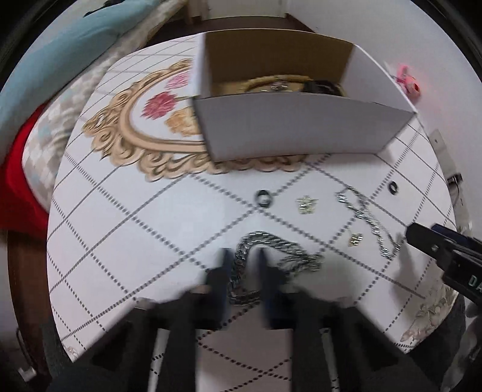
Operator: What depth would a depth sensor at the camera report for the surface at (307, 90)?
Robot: 14.2 centimeters.
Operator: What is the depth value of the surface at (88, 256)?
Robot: 12.6 centimeters.
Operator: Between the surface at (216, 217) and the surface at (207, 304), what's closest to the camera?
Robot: The surface at (207, 304).
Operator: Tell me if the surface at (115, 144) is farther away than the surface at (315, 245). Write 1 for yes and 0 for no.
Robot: 1
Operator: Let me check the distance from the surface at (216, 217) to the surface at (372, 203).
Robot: 13.8 centimeters.
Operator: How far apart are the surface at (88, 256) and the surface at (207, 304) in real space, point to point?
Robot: 14.2 centimeters.
